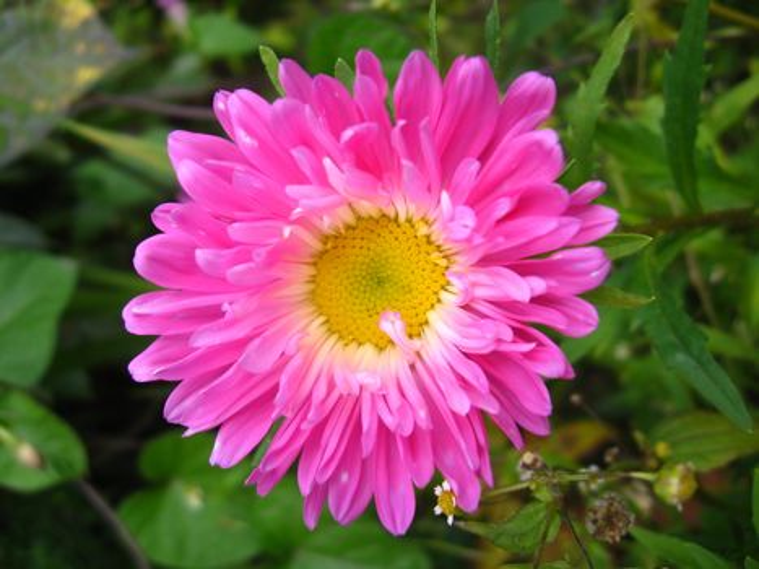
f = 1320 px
How wide must the gripper open to fit around the yellow flower center at [377, 278], in cm? Leave out the unit.
Answer: 2.4
How far does the camera sit from the green leaf at [689, 350], in cm? Leave out the unit.
Answer: 22.2
What distance separates the yellow flower center at [377, 278] from the camera, in cm? Leave out the unit.
Answer: 22.9
